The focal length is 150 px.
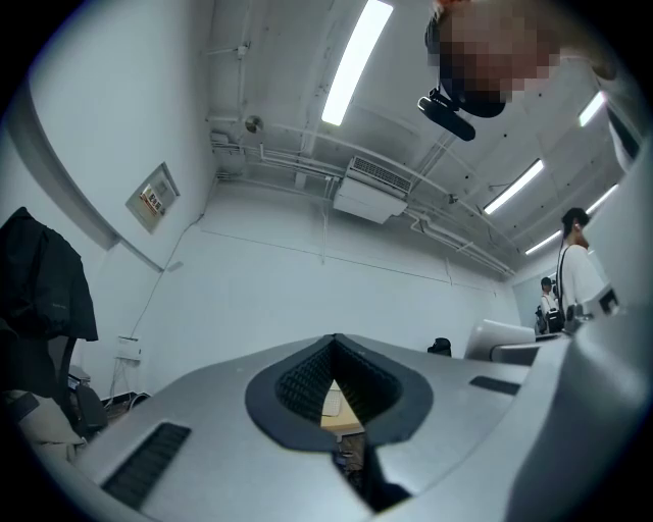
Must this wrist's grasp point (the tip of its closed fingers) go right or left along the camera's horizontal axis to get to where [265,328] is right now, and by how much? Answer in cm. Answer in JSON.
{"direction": "left", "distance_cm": 65.9}

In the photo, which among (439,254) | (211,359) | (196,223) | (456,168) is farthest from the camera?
(439,254)

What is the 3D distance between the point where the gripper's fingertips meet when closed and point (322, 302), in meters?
1.699

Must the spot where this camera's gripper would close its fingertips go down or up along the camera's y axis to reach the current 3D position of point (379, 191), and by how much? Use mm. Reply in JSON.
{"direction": "up", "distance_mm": 966}

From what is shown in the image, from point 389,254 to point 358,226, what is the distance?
660mm

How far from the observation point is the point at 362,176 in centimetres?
176.1

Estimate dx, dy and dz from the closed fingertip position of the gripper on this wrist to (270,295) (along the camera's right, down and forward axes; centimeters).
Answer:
(-64.3, 33.2, 150.8)

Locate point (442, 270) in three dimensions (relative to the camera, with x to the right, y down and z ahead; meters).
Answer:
(2.226, 0.203, 2.616)

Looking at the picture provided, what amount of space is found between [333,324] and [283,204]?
1.809m

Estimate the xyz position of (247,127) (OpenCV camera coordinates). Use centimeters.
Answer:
(-83.9, -137.5, 119.1)

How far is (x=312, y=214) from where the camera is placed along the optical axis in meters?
2.254

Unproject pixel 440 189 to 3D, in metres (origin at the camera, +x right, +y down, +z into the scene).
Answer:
(1.537, -0.984, 1.737)

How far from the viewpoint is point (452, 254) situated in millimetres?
2974

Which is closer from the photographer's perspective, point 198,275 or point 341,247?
point 198,275

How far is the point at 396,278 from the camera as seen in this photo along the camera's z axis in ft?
7.223

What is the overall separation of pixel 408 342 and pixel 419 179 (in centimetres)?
246.9

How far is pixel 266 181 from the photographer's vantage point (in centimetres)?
217.5

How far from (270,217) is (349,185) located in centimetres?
114.6

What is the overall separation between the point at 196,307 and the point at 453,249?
4.795m

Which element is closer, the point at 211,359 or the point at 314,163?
the point at 211,359

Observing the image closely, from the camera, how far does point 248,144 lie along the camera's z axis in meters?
1.587

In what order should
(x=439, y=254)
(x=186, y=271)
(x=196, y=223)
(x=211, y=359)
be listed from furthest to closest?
1. (x=439, y=254)
2. (x=196, y=223)
3. (x=186, y=271)
4. (x=211, y=359)

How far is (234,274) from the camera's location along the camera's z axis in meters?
1.583

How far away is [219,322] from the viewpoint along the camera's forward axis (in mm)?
1334

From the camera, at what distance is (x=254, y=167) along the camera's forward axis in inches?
80.95

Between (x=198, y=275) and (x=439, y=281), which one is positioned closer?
(x=198, y=275)

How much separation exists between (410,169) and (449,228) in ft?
5.760
